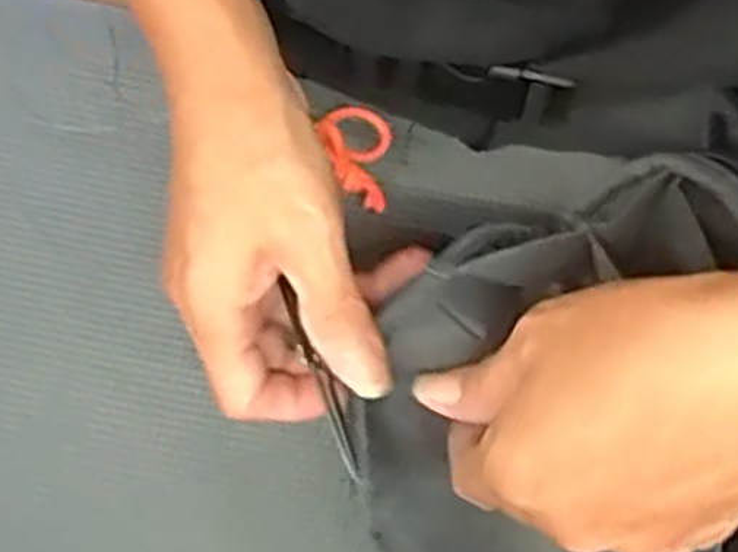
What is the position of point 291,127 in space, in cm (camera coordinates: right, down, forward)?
(-2.3, -4.3, 28.9)

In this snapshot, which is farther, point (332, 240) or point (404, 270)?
point (404, 270)

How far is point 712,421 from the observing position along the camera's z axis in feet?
0.733

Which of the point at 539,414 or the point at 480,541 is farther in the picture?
the point at 480,541

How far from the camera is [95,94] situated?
0.414 metres

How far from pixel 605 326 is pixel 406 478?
4.11 inches

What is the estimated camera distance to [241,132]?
0.287m

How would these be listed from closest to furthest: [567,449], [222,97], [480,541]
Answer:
[567,449] → [222,97] → [480,541]

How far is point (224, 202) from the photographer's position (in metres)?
0.287

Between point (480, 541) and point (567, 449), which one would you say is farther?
point (480, 541)

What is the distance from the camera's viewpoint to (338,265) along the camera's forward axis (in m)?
0.291

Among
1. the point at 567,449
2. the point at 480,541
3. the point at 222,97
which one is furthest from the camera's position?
the point at 480,541

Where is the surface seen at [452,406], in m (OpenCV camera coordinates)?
(0.025, 0.040, 0.293)

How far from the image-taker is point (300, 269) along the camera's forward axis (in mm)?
289

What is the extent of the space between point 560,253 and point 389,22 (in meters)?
0.089

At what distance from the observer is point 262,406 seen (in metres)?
0.313

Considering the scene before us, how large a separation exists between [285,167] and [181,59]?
45mm

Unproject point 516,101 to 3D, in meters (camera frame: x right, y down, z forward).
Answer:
(0.051, -0.060, 0.346)

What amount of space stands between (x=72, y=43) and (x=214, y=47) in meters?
0.155

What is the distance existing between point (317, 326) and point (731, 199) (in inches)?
5.19

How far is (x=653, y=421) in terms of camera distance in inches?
8.99

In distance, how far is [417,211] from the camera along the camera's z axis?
39.1 centimetres

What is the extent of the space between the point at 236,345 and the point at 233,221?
41mm
